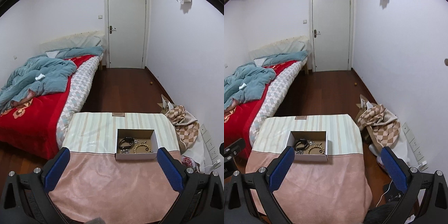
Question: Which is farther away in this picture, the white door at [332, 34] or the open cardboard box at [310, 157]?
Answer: The white door.

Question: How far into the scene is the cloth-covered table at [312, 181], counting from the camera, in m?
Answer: Roughly 0.354 m.

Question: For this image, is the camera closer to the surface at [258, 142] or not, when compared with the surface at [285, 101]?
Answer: Yes.

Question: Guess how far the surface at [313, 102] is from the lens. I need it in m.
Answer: Roughly 1.491 m.

